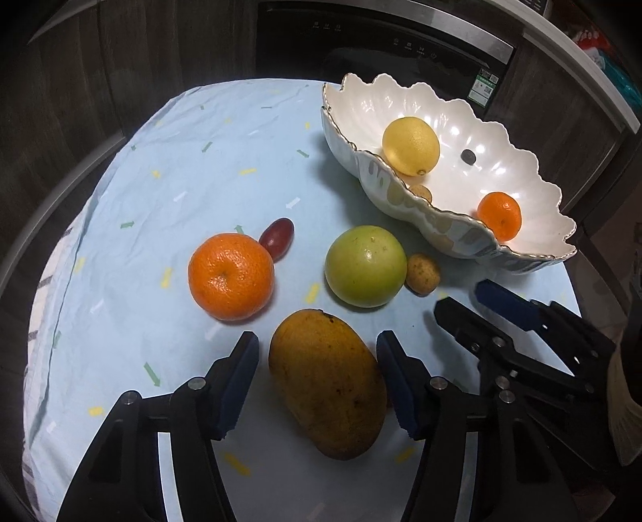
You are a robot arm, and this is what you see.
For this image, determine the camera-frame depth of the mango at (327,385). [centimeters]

Looks like 9.4 centimeters.

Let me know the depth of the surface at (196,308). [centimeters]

About 13.3 centimeters from the camera.

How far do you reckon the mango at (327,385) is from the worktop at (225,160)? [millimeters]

That's roughly 203 millimeters.

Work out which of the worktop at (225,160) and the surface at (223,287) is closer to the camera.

Closer: the surface at (223,287)

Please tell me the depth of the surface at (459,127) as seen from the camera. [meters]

Close to 0.248 meters.

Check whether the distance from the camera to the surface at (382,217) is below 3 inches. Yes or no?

no

